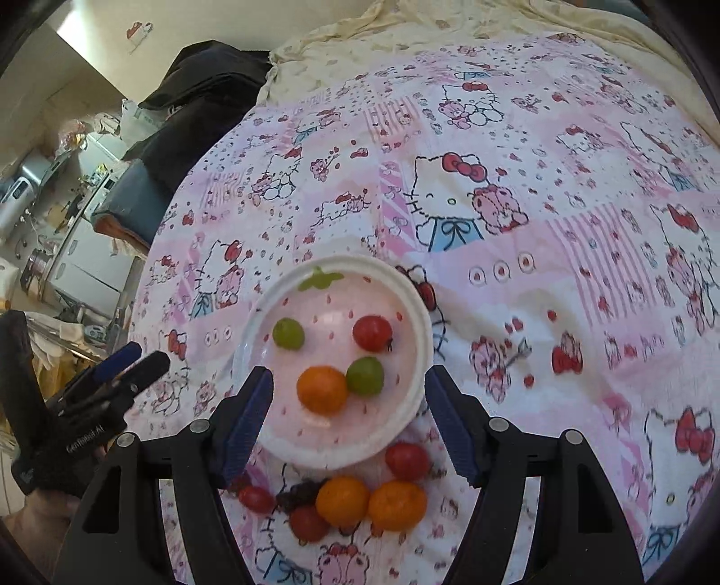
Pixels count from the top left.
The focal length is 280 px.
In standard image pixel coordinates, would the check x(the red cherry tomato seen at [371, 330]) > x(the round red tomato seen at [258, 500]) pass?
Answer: Yes.
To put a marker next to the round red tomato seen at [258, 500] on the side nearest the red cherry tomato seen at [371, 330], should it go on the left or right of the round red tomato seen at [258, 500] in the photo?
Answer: Right.
